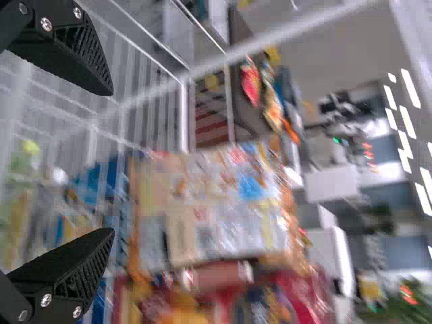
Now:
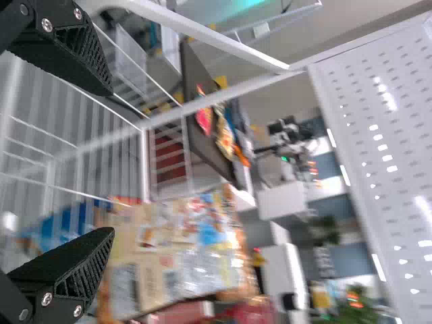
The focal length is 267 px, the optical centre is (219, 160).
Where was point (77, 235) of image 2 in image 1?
[113, 186]
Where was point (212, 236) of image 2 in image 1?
[254, 191]
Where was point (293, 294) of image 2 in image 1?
[339, 280]
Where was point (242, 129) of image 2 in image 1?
[292, 102]
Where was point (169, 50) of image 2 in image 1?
[217, 18]
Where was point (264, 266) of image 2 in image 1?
[308, 249]
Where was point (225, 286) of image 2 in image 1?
[267, 248]
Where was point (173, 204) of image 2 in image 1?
[210, 154]
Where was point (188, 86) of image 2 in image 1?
hidden
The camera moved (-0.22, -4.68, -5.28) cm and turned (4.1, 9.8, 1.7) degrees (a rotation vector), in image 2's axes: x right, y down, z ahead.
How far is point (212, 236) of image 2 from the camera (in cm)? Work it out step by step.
In image 1: (254, 191)
Lens distortion: small
Corrected for the turn = (254, 191) rotated by (-4.1, -9.8, -1.7) degrees = (209, 210)
Parallax in y = 210 − 236 = -26 px
Pixels from centre = 210 − 160 = 50 px
Depth = (focal length × move down − pixels from centre × move ahead) / parallax = (267 × (-4.68) − 50 × (-5.28)) / (-26) = (-1249.56 − (-264)) / (-26) = -985.56 / (-26) = 37.9 cm
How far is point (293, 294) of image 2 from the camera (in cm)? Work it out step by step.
In image 1: (339, 280)
Lens distortion: small
Corrected for the turn = (339, 280) rotated by (-4.1, -9.8, -1.7) degrees = (294, 293)
Parallax in x = 294 − 293 = 1 px, too small to triangulate
Depth ≈ 294.1 cm
